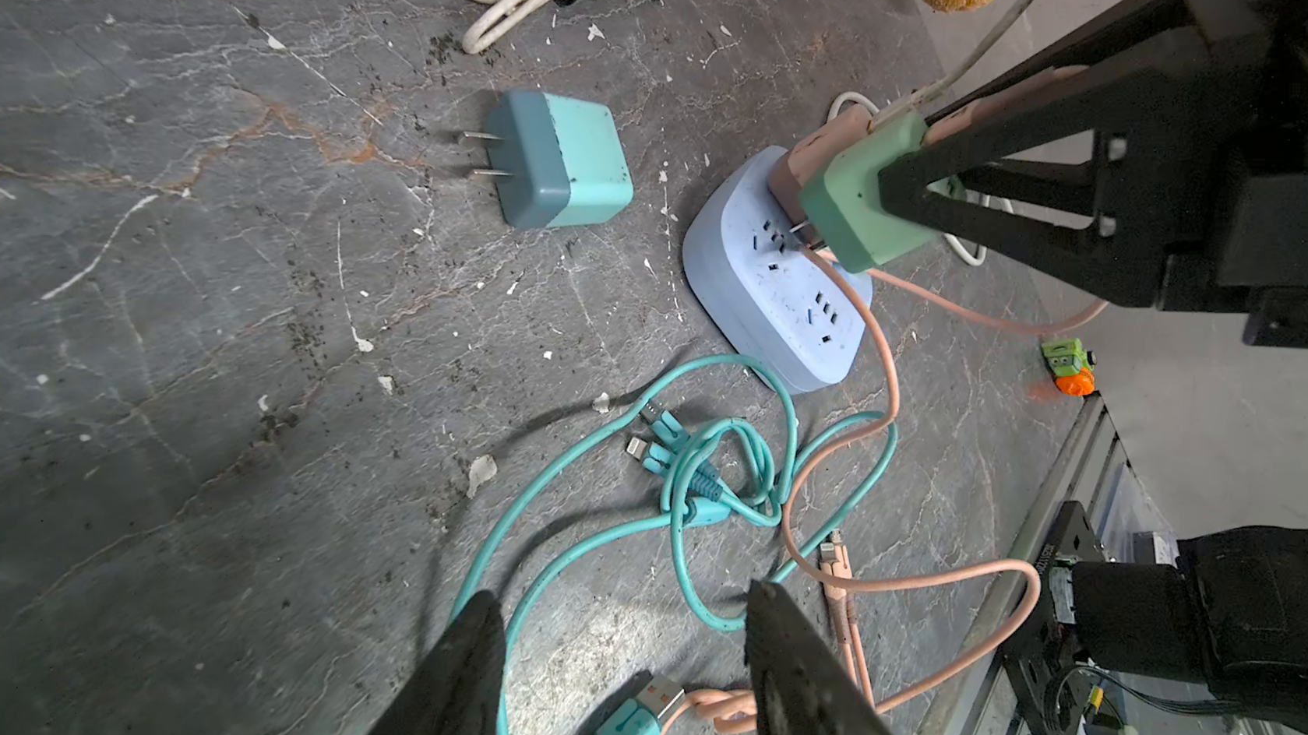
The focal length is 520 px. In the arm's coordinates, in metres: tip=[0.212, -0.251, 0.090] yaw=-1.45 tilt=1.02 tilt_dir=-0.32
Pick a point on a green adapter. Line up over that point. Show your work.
Green adapter: at (865, 235)
Where the gripper would land: (628, 625)
Offset right in the picture: about 0.107 m
Offset up in the picture: about 0.117 m
Picture right, in the arm's axes = (cos(yaw), sin(yaw)) = (cos(-1.45), sin(-1.45)) = (0.121, -0.993)
Picture up, in the arm's axes = (-sin(yaw), cos(yaw)) = (0.993, 0.121)
Move = offset right * picture right + offset up * picture up = 0.107 * (0.121, -0.993) + 0.117 * (0.993, 0.121) = (0.129, -0.092) m
Target = tip + move = (0.212, -0.251) + (0.129, -0.092) = (0.341, -0.343) m
Length of the move = sqrt(0.129^2 + (-0.092)^2) = 0.158 m
Lined up already (within 0.02 m)? 0.158 >= 0.02, so no
